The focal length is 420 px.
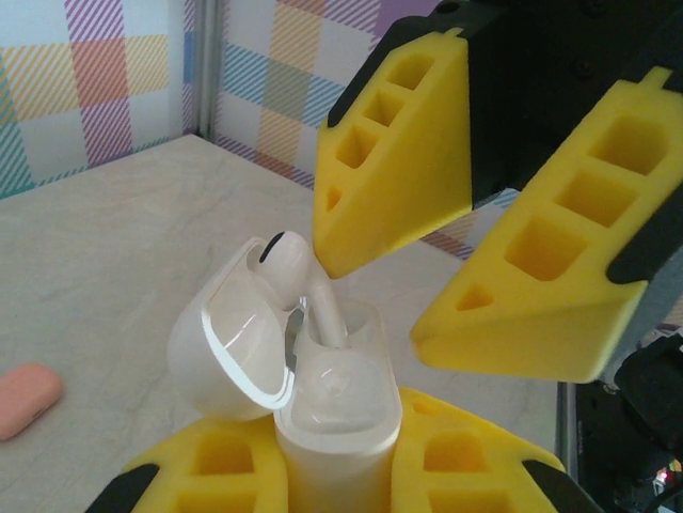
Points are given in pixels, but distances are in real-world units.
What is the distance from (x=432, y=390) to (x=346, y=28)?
553 mm

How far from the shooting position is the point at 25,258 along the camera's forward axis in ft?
1.50

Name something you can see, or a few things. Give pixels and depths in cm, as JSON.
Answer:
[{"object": "white earbud", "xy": [287, 267], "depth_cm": 9.6}, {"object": "open case", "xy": [336, 426], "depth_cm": 6.4}]

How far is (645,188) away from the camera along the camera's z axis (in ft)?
0.22

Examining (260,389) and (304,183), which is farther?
(304,183)

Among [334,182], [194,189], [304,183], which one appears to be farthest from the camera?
[304,183]

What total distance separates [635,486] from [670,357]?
5.71 inches

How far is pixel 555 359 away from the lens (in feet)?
0.25

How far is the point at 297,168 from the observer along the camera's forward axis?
81.6 centimetres

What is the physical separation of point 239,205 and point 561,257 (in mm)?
601

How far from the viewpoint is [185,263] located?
0.51 meters

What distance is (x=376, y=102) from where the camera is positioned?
10.7 cm

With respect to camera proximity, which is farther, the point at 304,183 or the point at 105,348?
the point at 304,183

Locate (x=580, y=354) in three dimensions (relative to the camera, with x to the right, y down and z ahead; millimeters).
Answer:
(44, 17, 75)

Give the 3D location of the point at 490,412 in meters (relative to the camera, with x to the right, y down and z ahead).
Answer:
(0.165, 0.164, 0.445)

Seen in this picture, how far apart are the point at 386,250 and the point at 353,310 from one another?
24 millimetres

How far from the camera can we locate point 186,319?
0.206ft

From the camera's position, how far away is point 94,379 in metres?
0.37
